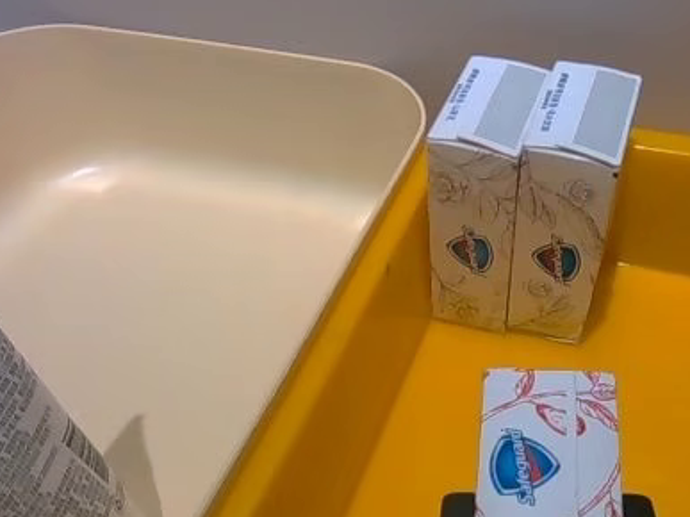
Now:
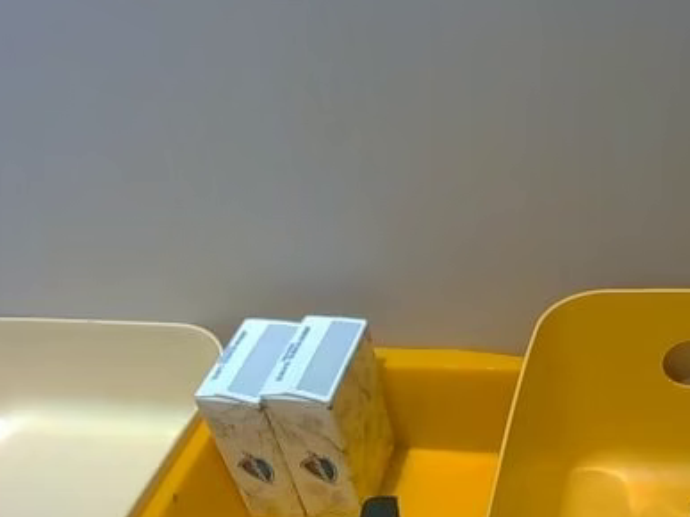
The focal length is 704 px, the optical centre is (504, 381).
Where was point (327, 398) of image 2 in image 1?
[615, 161]
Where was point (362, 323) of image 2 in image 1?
[637, 80]
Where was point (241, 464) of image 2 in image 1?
[452, 243]
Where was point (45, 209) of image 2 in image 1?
out of view
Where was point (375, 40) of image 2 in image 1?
out of view
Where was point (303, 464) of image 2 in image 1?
[538, 252]
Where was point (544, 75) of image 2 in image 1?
out of view
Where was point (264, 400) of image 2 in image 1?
[526, 153]
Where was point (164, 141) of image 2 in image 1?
out of view
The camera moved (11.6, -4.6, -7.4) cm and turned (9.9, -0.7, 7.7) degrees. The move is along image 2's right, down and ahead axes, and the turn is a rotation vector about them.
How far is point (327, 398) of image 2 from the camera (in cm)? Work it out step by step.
Match in image 1: (615, 161)
Lens distortion: small
Corrected for the turn = (615, 161) rotated by (-9.9, 0.7, -7.7) degrees = (598, 276)
Shift in x = 598 - 327 = 271 px
Pixels from centre = 598 - 504 = 94 px
Depth = (focal length × move right - pixels from centre × move ahead) / shift = (704 × 11.6 - 94 × (-7.4)) / 271 = (8166.4 - (-695.6)) / 271 = 8862 / 271 = 32.7 cm
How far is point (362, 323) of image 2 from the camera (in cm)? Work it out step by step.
Match in image 1: (637, 80)
Lens distortion: small
Corrected for the turn = (637, 80) rotated by (-9.9, 0.7, -7.7) degrees = (607, 200)
Shift in x = 607 - 362 = 245 px
Pixels from centre = 607 - 504 = 103 px
Depth = (focal length × move right - pixels from centre × move ahead) / shift = (704 × 11.6 - 103 × (-7.4)) / 245 = (8166.4 - (-762.2)) / 245 = 8928.6 / 245 = 36.4 cm
